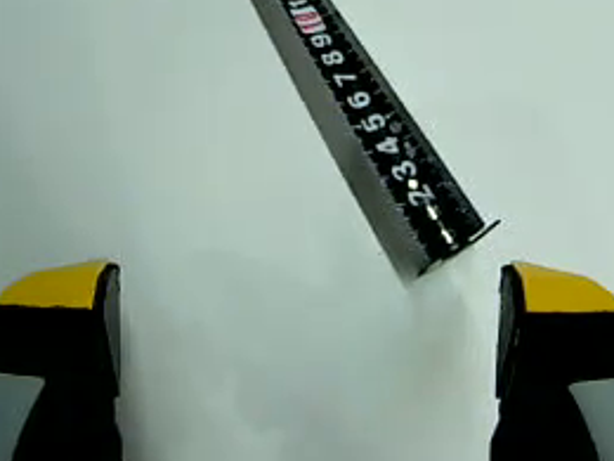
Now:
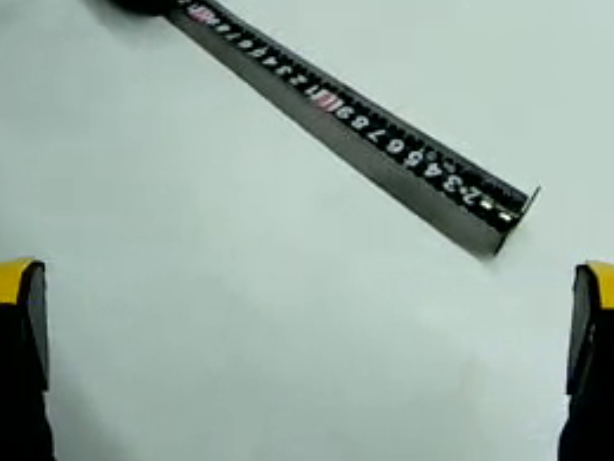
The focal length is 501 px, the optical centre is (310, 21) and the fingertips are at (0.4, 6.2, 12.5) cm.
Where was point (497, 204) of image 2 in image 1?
[444, 219]
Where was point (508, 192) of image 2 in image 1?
[464, 209]
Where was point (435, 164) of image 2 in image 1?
[395, 139]
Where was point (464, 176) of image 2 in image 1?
[421, 167]
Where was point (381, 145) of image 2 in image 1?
[342, 93]
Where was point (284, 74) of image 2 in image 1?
out of view
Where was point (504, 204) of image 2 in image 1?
[451, 222]
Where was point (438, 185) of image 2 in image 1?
[384, 167]
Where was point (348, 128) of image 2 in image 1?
[314, 61]
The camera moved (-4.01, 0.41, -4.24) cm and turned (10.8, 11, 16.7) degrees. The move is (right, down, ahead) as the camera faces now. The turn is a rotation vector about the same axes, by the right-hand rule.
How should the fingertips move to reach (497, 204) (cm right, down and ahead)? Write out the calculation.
Same point in image 1: (444, 219)
Lens distortion: too large to triangulate
Estimated depth ≈ 18.0 cm
Right of the camera ≈ 7.5 cm
Down from the camera ≈ 7.3 cm
From the fingertips = (right, down, depth) − fingertips = (7.5, 7.3, 18.0) − (0.4, 6.2, 12.5) = (7.1, 1.1, 5.5) cm
Between the fingers? no
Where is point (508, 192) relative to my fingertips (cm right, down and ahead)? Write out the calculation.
Same point in image 1: (464, 209)
Lens distortion: too large to triangulate
Estimated depth ≈ 18.3 cm
Right of the camera ≈ 8.0 cm
Down from the camera ≈ 6.9 cm
From the fingertips = (right, down, depth) − fingertips = (8.0, 6.9, 18.3) − (0.4, 6.2, 12.5) = (7.6, 0.7, 5.8) cm
Between the fingers? no
